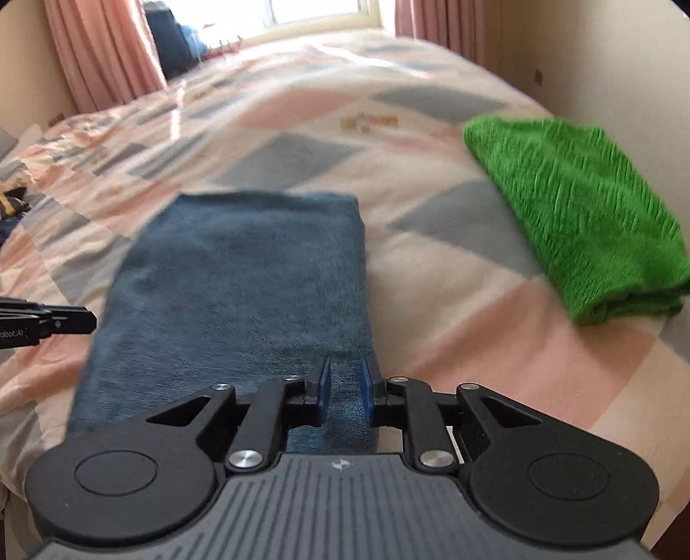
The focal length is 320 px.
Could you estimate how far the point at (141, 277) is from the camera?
Somewhere near 0.235 metres.

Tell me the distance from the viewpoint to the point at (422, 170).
That's 0.323 metres.

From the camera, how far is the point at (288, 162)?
The camera is 0.378 metres from the point at (288, 162).

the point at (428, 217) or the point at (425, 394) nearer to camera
the point at (425, 394)

